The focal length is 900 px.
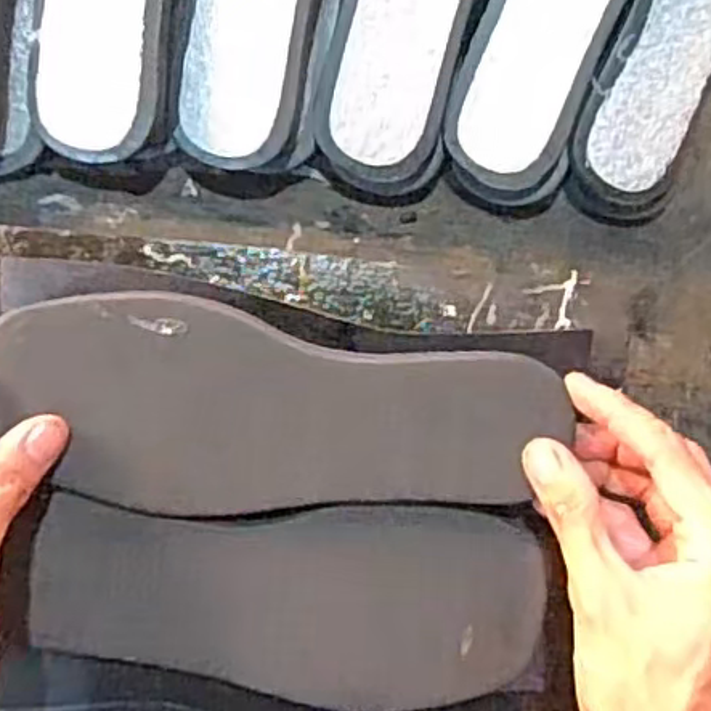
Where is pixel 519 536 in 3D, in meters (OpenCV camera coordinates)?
(0.074, 0.080, 0.411)

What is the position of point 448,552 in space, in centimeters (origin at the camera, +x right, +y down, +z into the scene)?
(4.3, 8.8, 41.9)

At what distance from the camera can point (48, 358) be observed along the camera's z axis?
1.256ft

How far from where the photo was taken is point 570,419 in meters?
0.391

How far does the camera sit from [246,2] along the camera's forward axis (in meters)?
0.417

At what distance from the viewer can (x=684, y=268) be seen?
48.5cm

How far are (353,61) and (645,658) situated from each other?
290 millimetres

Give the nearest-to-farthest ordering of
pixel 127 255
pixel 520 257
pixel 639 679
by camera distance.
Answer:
pixel 639 679
pixel 127 255
pixel 520 257

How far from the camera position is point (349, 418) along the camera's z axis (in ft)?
1.353

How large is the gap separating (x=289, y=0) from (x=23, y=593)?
28.6 cm

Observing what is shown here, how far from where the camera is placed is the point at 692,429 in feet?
1.594

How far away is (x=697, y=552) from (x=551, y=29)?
25.1cm

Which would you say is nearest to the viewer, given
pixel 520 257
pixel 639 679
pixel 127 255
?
pixel 639 679

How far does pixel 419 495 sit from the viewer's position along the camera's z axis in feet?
1.369

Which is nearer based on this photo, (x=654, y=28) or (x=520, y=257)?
(x=654, y=28)

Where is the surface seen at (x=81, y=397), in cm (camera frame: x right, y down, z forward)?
(-11.2, 1.6, 38.7)

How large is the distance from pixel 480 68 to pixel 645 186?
0.349ft

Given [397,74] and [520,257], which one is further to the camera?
[520,257]

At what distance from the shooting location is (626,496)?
40.5 cm

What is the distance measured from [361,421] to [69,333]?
5.10 inches

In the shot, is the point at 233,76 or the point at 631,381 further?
the point at 631,381

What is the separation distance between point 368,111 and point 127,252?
0.133 m

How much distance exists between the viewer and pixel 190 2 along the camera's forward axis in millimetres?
422
